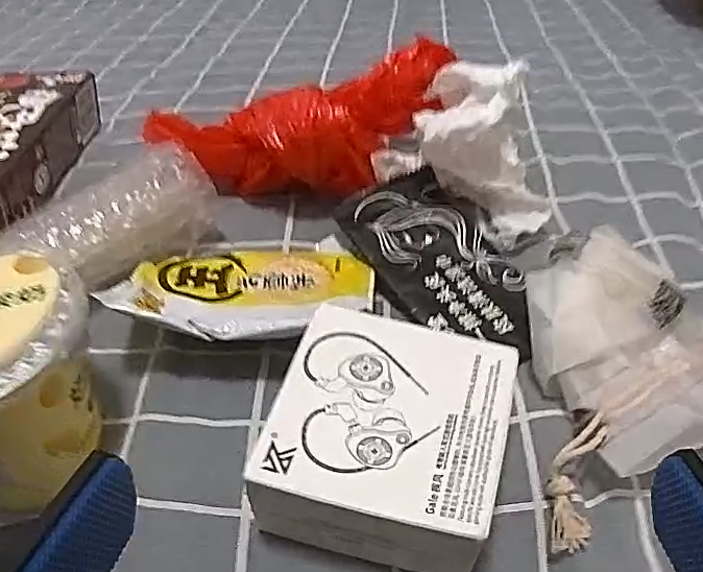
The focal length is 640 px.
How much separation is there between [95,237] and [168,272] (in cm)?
3.9

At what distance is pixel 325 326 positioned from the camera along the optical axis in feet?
0.696

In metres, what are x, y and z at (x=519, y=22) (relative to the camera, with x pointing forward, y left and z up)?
(0.589, -0.165, 0.264)

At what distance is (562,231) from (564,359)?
0.114 meters

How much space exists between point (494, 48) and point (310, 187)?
0.297 metres

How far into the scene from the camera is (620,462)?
0.199 meters

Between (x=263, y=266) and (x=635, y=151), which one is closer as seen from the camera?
(x=263, y=266)

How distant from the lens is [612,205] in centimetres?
33.8

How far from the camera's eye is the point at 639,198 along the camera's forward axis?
34.3cm

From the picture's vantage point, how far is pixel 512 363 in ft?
0.663

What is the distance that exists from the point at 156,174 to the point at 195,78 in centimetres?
22.0

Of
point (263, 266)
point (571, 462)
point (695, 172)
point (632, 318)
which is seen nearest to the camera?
point (571, 462)

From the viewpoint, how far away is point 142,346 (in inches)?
10.62

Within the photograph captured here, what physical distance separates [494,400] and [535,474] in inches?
1.63

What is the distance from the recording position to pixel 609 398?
0.216 meters

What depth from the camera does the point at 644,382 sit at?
0.216m

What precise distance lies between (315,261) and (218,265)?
0.151ft

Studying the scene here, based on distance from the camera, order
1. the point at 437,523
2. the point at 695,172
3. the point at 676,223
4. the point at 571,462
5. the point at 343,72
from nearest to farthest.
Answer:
the point at 437,523 → the point at 571,462 → the point at 676,223 → the point at 695,172 → the point at 343,72

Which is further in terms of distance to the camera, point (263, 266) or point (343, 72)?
point (343, 72)

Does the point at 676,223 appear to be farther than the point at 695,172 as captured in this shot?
No

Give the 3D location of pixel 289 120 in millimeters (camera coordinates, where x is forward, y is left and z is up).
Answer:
(309, 31, 81)

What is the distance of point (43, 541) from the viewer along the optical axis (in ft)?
0.279

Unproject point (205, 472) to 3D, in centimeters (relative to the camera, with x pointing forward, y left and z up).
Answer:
(21.6, 5.2, -6.5)
